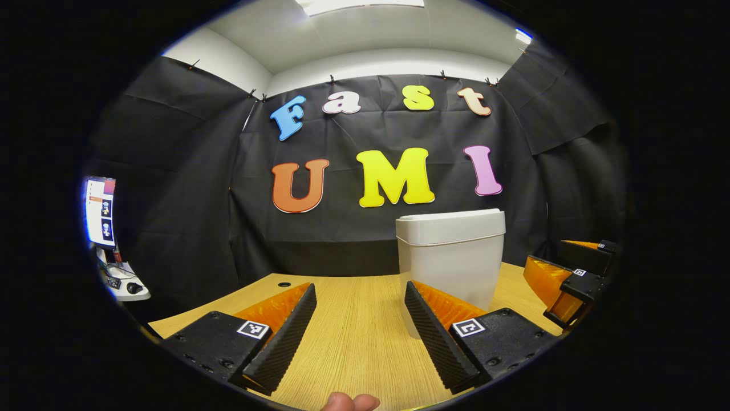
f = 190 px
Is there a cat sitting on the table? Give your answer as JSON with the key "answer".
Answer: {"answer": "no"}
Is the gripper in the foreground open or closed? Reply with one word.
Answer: Open
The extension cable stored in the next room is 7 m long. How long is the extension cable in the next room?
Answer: The extension cable in the next room is 7 m long.
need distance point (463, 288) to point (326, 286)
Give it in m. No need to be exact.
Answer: 0.50 m
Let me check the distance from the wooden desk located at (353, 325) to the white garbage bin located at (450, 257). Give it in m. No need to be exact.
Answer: 0.29 m
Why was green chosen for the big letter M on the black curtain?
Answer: The big letter M is actually yellow, not green.
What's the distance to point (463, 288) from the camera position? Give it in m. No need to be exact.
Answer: 0.24 m
